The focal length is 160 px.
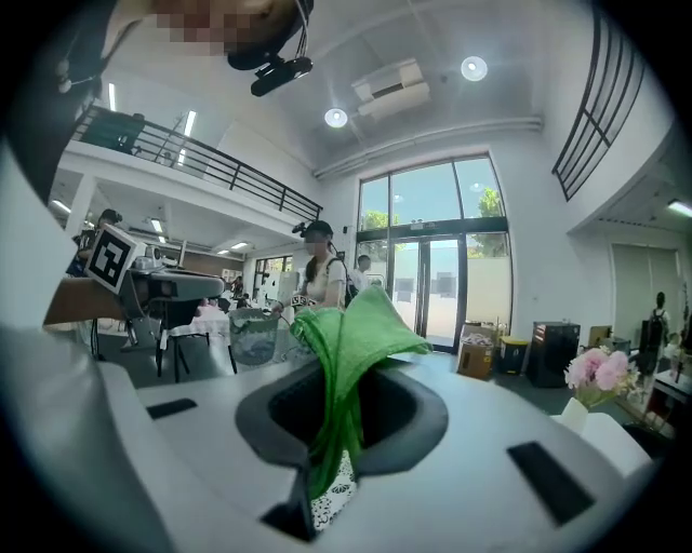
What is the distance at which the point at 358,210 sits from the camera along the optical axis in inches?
163.73

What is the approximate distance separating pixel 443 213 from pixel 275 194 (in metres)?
3.833

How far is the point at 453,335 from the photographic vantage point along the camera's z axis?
266.0 cm

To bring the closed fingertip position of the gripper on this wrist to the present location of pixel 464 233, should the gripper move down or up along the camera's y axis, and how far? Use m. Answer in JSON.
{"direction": "up", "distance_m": 0.850}

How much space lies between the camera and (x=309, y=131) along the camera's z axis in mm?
3454

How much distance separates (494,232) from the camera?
2394mm

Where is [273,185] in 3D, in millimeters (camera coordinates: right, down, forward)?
(-1704, -2133, 3436)

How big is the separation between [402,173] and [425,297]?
315.7 centimetres

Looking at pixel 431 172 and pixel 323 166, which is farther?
pixel 323 166

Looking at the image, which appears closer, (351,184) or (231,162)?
(231,162)

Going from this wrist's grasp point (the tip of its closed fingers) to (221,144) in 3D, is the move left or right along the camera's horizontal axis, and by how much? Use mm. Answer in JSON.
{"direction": "left", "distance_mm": 2560}

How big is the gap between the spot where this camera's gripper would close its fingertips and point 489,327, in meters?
3.123

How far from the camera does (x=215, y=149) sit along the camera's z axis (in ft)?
7.110

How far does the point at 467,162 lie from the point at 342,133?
3.243 meters

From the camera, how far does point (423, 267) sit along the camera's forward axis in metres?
3.188

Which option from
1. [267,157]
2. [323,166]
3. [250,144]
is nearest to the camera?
[250,144]

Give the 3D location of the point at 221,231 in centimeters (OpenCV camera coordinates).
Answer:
(-340.3, -118.2, 381.0)

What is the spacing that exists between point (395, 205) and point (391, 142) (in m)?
1.557

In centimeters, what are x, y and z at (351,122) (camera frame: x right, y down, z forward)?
(17.1, -346.9, 292.5)

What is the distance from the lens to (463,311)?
8.541 feet

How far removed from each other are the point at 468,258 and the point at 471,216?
0.890 meters

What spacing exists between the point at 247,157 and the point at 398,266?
4.215 m

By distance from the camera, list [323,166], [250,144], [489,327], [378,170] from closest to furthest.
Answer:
[489,327] → [250,144] → [378,170] → [323,166]

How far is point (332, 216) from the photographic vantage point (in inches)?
172.62

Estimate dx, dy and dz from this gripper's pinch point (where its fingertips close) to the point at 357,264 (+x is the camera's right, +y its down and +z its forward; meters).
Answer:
(0.332, -0.315, 3.999)

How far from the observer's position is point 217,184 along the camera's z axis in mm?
2462

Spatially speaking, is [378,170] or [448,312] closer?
[448,312]
